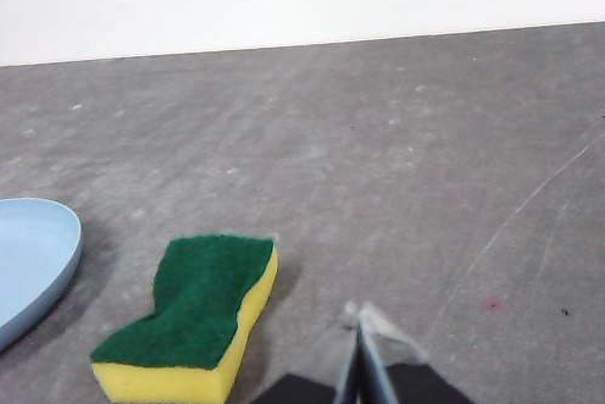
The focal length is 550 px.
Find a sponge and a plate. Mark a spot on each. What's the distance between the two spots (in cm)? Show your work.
Sponge: pixel (177, 357), depth ≈ 26.5 cm
Plate: pixel (21, 242), depth ≈ 41.4 cm
Gap in the image plane ≈ 17.2 cm
Depth gap = 41.4 - 26.5 = 14.9 cm
Total distance = sqrt(gap in the image plane^2 + depth gap^2) = sqrt(17.2^2 + 14.9^2) = 22.8 cm
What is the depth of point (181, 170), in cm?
49.7
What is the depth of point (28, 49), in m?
0.89
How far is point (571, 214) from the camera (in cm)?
36.5
